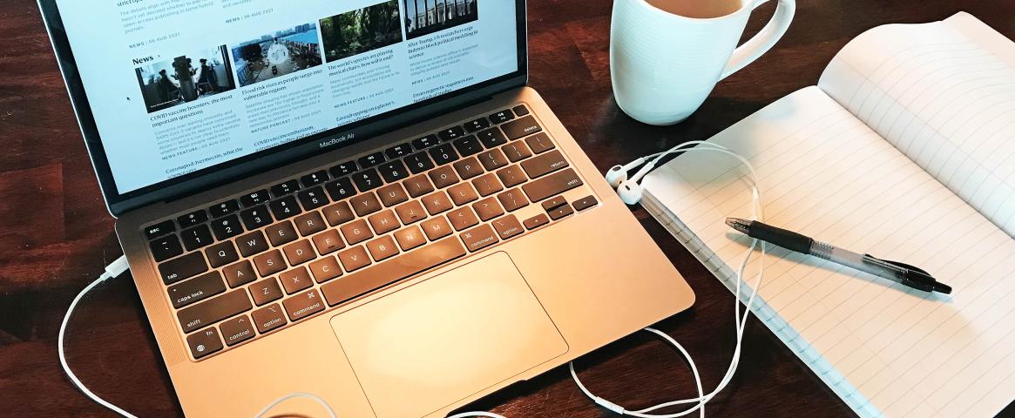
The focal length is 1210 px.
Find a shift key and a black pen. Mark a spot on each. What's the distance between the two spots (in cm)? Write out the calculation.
Shift key: at (213, 311), depth ≈ 70.1 cm
Black pen: at (840, 255), depth ≈ 75.1 cm
Difference in the image plane ≈ 37.9 cm
Depth difference = 75.1 - 70.1 = 5.0 cm
Distance = sqrt(difference in the image plane^2 + depth difference^2) = sqrt(37.9^2 + 5.0^2) = 38.2 cm
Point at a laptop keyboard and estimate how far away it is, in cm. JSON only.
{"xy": [356, 227], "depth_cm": 74.4}
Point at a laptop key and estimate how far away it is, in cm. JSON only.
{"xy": [393, 271], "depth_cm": 72.9}
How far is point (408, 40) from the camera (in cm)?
76.0
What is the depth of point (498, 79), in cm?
81.1
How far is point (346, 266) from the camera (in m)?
0.727
